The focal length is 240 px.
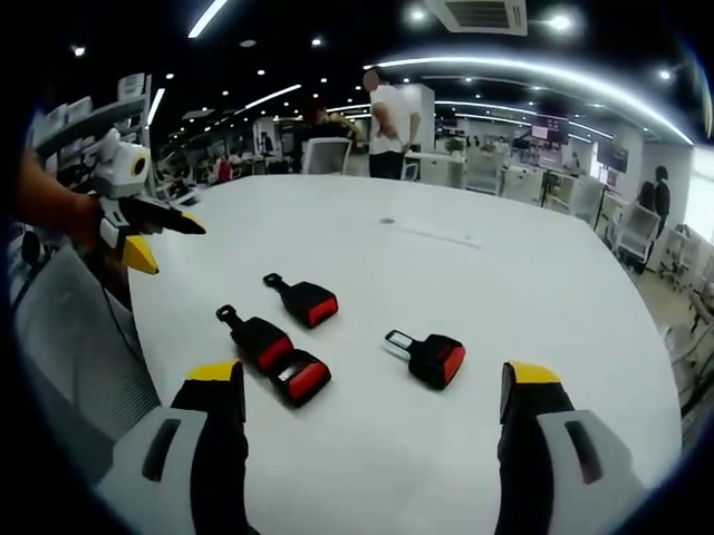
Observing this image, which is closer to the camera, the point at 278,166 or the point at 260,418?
the point at 260,418

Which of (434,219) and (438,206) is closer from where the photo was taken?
(434,219)

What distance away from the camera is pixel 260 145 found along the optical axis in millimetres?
5081

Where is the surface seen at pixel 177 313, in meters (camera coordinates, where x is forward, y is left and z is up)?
(0.302, 0.312, -0.081)

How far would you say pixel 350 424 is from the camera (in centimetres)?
18.2

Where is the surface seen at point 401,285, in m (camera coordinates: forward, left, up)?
(0.385, -0.062, -0.033)

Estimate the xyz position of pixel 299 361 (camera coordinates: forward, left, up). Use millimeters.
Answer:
(213, 63, -94)

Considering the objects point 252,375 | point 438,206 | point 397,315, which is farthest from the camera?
point 438,206

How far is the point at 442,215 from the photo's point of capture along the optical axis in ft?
2.367

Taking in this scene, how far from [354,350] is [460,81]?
6.235 metres

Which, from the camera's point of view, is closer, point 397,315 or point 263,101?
point 397,315

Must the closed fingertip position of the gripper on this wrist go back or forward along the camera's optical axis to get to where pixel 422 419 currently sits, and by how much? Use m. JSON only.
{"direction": "forward", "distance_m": 0.057}

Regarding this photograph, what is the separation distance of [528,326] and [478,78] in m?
5.957

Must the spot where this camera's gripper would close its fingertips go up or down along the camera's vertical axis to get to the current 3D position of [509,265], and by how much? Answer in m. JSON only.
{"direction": "up", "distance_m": 0.062}

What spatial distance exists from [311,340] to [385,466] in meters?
0.176

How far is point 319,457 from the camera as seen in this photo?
0.150m

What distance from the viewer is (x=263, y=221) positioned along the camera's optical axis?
66.7cm

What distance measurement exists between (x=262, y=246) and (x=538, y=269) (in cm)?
63.8

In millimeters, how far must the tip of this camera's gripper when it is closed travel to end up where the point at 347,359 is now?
137

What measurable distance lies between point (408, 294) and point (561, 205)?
4.232 meters

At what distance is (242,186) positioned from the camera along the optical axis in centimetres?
130.3

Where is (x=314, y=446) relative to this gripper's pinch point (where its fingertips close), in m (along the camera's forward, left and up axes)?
(0.034, 0.047, -0.096)

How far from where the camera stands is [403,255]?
18.92 inches

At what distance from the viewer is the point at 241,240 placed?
21.84 inches

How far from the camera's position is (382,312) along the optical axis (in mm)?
325

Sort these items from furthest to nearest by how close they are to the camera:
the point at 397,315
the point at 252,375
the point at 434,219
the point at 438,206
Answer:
the point at 438,206 → the point at 434,219 → the point at 397,315 → the point at 252,375

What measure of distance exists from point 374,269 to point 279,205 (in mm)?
566
